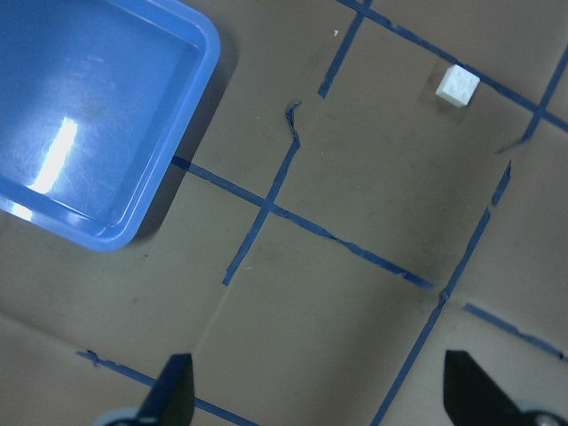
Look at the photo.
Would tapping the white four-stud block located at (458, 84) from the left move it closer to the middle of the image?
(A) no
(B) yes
(A)
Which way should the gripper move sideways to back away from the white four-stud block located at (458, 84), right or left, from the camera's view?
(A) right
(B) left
(B)
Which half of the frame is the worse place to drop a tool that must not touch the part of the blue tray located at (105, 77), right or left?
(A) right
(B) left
(B)
